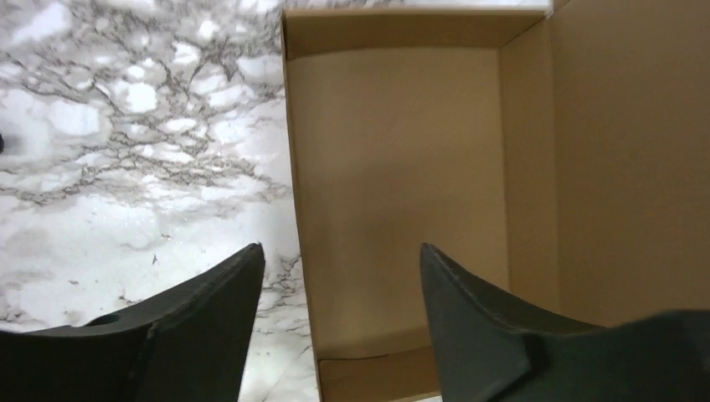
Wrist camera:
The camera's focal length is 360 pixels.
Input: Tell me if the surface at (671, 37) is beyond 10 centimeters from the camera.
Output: yep
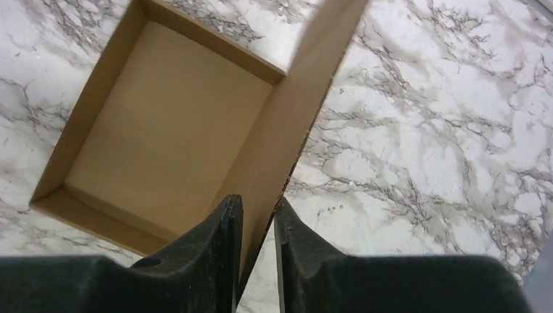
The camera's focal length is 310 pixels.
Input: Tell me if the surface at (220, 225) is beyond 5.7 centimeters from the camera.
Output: yep
